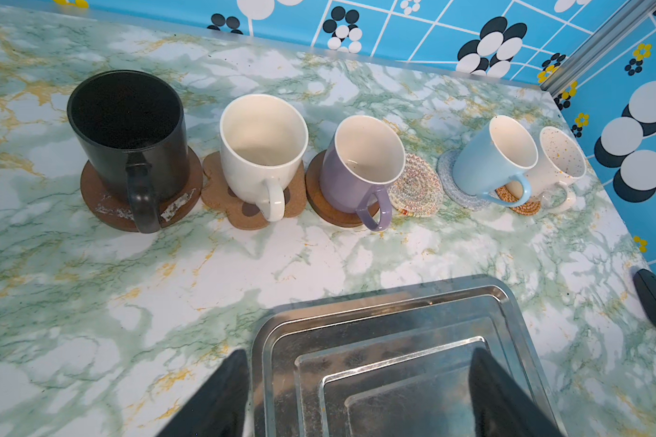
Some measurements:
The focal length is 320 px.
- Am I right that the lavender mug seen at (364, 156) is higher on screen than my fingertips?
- Yes.
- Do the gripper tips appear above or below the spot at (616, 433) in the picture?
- In the picture, the gripper tips are above the spot at (616, 433).
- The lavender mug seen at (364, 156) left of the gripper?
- no
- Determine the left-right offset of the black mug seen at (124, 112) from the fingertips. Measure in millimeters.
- It's 223 millimeters to the left.
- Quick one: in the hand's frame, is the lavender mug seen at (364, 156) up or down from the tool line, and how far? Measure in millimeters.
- You'd move 71 millimeters down.
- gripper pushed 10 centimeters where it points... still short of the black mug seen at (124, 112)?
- yes
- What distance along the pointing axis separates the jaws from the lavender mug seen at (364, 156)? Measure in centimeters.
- Estimated 33.0 centimeters.
